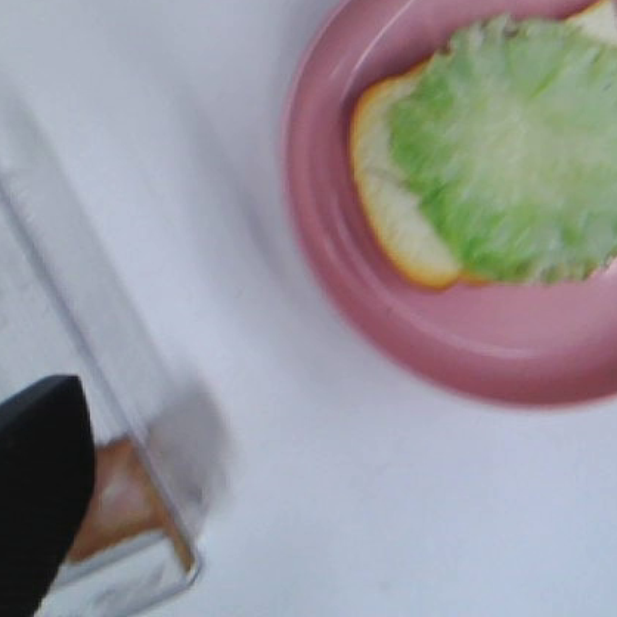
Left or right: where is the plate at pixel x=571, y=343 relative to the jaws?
I'd say right.
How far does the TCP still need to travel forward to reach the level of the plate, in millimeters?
Roughly 183 mm ahead of the tips.
